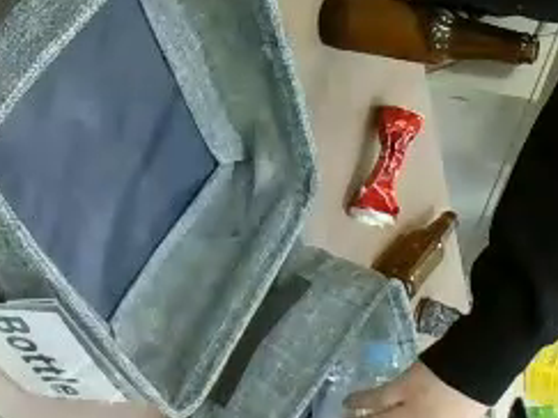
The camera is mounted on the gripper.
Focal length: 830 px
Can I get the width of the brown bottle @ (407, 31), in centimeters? Roughly 5.1 cm.
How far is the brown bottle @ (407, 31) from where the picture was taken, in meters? Roughly 0.677 m.
